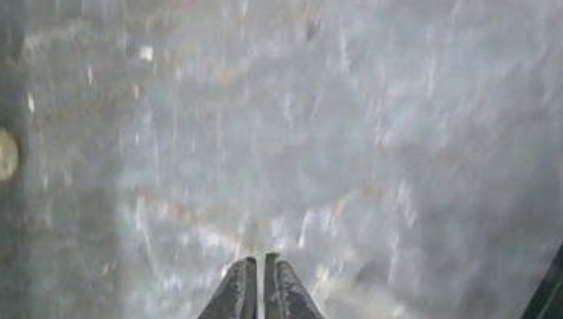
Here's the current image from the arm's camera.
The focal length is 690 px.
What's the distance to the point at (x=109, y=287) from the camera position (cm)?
24.7

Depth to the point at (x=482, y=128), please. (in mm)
187

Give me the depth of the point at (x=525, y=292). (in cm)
18.0

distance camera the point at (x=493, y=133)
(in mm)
186

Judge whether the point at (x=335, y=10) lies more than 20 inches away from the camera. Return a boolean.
False

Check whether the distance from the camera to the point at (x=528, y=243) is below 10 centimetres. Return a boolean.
False

